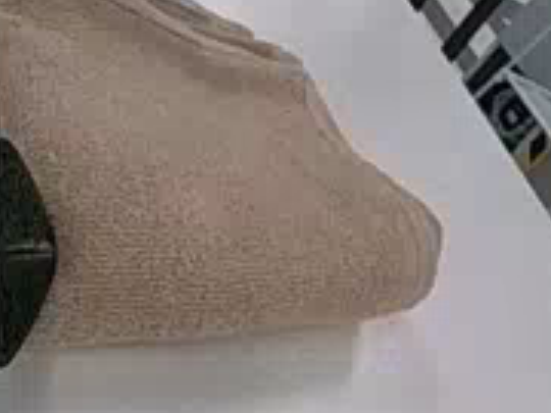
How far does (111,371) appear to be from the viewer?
227 mm

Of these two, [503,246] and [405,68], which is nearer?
[503,246]

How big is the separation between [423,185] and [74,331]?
29.4 centimetres

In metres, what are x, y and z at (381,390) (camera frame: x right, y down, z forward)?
(0.046, 0.081, 0.288)

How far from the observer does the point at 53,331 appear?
0.217 meters

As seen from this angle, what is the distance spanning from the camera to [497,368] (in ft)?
1.129

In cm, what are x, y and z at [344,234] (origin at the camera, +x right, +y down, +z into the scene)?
(3.0, 1.2, 29.4)

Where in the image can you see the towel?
(200, 191)

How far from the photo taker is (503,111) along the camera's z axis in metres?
2.646

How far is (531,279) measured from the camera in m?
0.435

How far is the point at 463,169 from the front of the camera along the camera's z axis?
506 mm

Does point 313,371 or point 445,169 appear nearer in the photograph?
point 313,371

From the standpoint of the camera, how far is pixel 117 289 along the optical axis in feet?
0.732

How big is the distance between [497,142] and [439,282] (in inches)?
9.61

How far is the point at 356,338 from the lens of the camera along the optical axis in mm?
304

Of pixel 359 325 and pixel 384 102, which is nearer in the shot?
pixel 359 325

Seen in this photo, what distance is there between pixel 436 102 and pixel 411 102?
0.118ft

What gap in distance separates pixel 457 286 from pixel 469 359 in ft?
0.182
